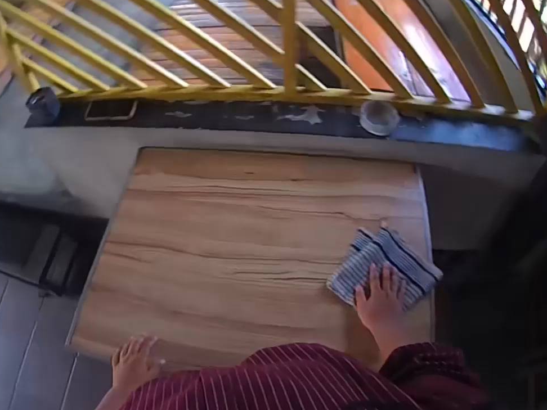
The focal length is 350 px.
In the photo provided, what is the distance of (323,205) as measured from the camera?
0.870 metres

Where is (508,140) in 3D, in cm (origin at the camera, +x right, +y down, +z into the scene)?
(76.0, -17.7, 89.6)

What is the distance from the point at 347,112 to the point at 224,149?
0.360 meters

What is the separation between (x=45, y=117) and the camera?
3.041 ft

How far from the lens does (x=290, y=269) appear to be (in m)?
0.770

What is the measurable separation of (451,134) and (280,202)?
0.546 metres

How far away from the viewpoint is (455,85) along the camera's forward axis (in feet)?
3.919

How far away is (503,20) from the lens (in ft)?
2.167

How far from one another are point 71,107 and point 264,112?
64.4cm

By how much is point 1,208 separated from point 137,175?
3.921ft

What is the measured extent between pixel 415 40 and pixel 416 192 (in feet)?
4.092

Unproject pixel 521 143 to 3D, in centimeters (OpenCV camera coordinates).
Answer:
(82.3, -16.9, 89.7)

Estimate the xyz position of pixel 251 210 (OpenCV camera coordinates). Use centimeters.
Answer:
(-5.4, 1.2, 86.6)

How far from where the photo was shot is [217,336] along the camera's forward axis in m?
0.671

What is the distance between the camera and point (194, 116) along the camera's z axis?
3.098 feet

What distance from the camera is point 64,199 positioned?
1307mm

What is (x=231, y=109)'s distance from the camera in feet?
3.089
